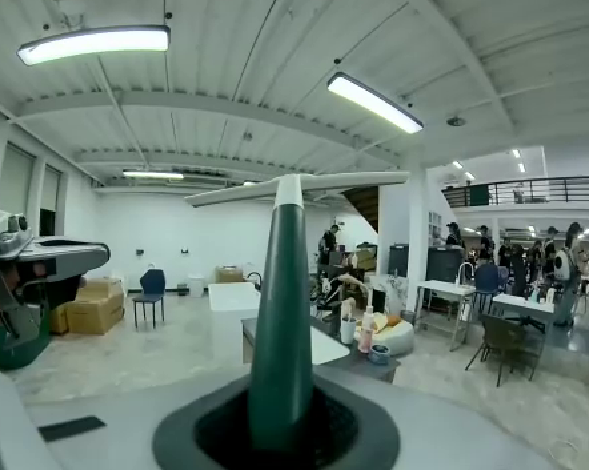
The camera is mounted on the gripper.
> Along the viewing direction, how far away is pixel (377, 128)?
264 centimeters.
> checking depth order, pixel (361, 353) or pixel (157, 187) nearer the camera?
Pixel (361, 353).
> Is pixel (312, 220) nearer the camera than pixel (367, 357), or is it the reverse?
Pixel (367, 357).
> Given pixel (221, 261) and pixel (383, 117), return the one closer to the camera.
Pixel (383, 117).
